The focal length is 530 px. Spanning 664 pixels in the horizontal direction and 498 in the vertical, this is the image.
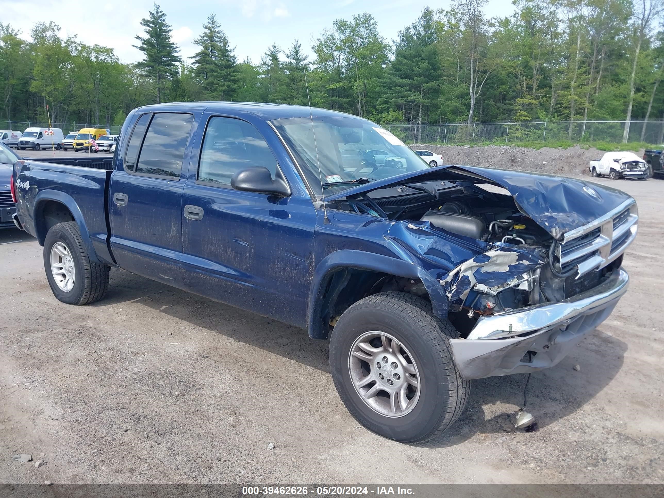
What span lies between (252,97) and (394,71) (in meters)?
38.0

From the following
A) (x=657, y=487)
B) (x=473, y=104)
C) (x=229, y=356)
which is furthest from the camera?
(x=473, y=104)

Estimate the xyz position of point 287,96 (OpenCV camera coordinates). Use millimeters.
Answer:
(-784, -2681, 9352)

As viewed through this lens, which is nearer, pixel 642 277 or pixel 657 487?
pixel 657 487

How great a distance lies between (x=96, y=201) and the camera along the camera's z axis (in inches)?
202

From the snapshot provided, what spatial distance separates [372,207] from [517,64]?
5616 cm

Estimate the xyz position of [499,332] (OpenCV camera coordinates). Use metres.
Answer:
(0.88, 0.44, 2.81)

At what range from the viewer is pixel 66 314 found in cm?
546

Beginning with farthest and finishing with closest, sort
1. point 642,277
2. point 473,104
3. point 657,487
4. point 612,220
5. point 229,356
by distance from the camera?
point 473,104 > point 642,277 > point 229,356 > point 612,220 > point 657,487

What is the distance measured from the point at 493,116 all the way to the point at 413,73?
36.4 feet

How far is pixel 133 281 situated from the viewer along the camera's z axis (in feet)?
22.0

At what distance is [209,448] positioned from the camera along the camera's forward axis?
319 centimetres

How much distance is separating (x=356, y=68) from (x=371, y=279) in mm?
10286

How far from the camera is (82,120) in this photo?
260ft

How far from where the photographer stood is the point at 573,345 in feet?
10.4

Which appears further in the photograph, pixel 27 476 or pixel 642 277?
pixel 642 277

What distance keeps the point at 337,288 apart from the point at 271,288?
52 cm

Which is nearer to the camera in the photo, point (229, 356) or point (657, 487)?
point (657, 487)

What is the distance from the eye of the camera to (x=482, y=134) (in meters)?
42.5

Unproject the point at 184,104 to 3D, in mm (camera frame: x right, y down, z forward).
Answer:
(-1333, -1308, 4820)

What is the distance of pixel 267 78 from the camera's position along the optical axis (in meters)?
13.7

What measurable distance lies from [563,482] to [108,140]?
4750cm

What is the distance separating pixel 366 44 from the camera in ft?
61.3
